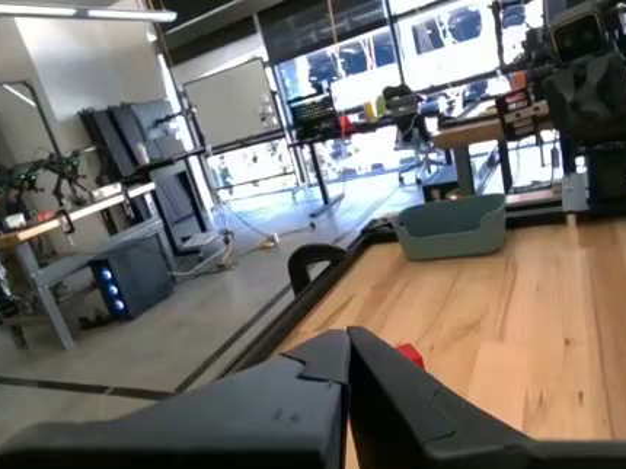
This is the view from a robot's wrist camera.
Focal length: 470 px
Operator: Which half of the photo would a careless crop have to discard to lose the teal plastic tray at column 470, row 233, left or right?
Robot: right
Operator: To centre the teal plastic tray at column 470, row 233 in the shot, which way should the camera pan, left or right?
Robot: right
